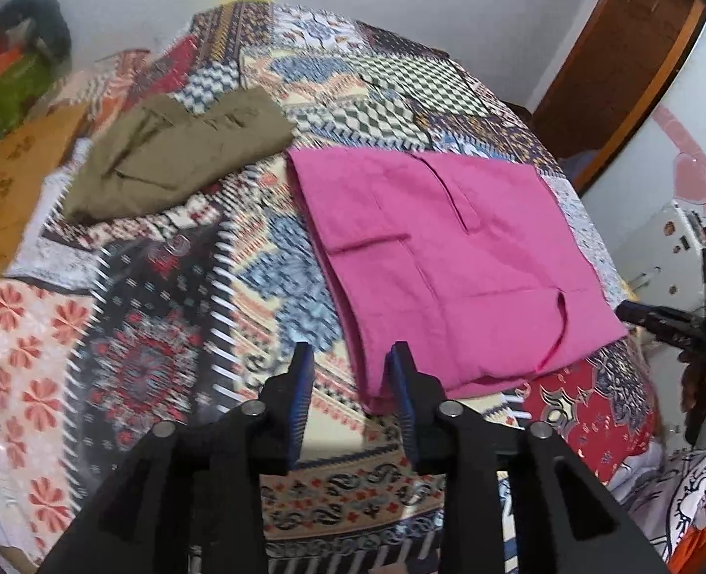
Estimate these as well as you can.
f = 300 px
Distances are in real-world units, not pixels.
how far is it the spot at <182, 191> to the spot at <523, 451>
29.0 cm
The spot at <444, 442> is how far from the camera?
7.1 cm
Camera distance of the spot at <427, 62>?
49.2 cm
